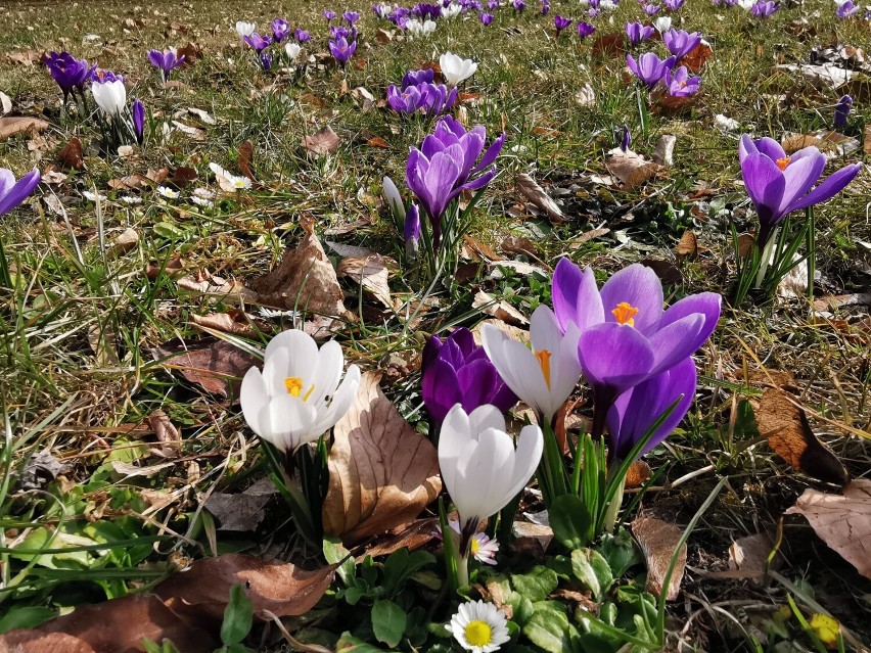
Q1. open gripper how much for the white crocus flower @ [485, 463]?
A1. 3.4 cm.

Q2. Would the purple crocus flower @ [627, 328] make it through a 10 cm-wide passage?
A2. Yes.

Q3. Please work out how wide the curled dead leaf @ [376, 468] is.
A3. 4.6 cm.

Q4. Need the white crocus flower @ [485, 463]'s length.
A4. 5.3 cm.

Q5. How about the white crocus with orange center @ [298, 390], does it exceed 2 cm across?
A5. Yes.

